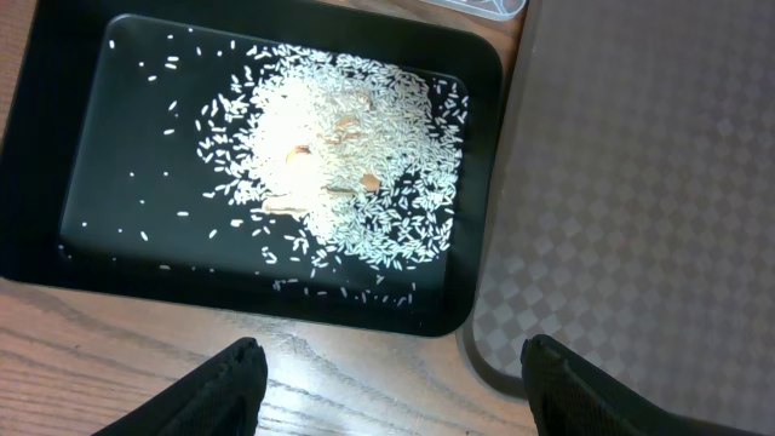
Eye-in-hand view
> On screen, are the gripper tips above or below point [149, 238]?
Below
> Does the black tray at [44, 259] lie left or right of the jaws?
Left
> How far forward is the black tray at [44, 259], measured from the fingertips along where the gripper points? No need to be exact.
13 cm
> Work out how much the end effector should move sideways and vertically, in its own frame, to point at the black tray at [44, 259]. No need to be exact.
21 cm to the left, 5 cm down
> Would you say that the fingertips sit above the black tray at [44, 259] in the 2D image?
No
